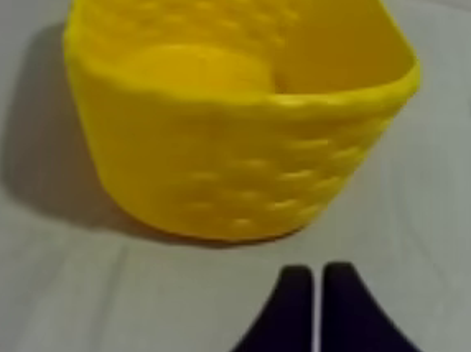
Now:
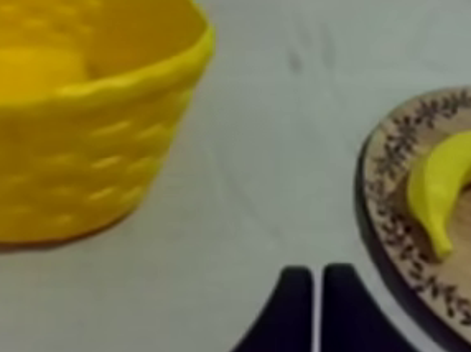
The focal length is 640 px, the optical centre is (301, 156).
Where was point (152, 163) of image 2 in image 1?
[337, 184]
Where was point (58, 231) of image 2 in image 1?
[231, 232]
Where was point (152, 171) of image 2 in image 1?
[333, 192]
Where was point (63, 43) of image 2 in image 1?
[253, 50]
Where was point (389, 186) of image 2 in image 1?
out of view
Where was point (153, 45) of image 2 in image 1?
[352, 69]
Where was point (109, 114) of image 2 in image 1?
[312, 129]
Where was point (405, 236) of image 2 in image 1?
out of view
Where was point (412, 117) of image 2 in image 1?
out of view
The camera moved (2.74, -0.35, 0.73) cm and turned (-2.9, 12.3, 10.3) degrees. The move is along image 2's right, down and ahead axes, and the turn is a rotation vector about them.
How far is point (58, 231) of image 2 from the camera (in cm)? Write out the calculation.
In image 1: (231, 232)
Lens distortion: too large to triangulate
Estimated depth ≈ 33.5 cm
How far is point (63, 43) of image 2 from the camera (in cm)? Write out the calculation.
In image 1: (253, 50)
Lens distortion: too large to triangulate
Estimated depth ≈ 48.1 cm
